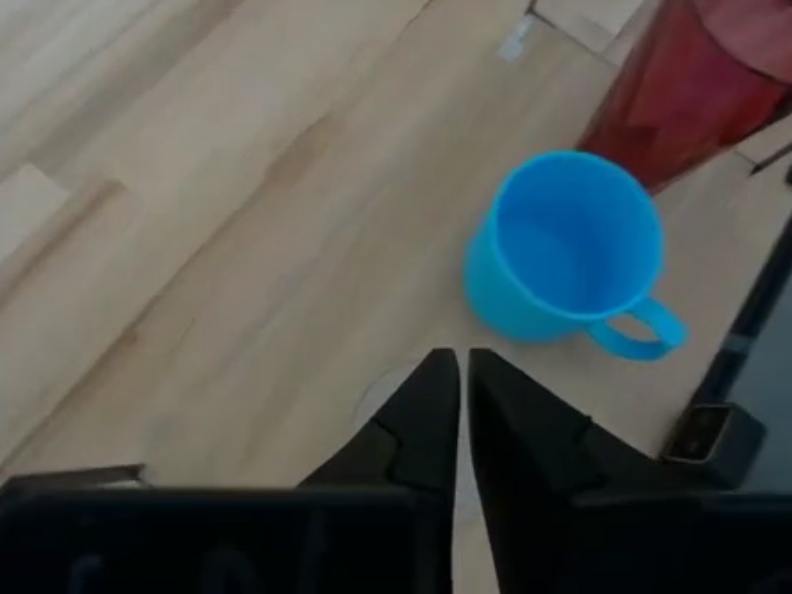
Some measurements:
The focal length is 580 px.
Measure how far the blue mug is from the gripper's fingertips. Reply in plain English.
The distance separating the blue mug from the fingertips is 263 millimetres.
Sideways move to line up with the handle, please. Reply in plain English.
Taken left-right from the claw, the handle is located 111 millimetres right.
How far is the handle in front of your fingers, counting only the gripper's forward direction? Reply in plain English.
Looking down the gripper's axis, the fingertips are behind the handle by 170 millimetres.
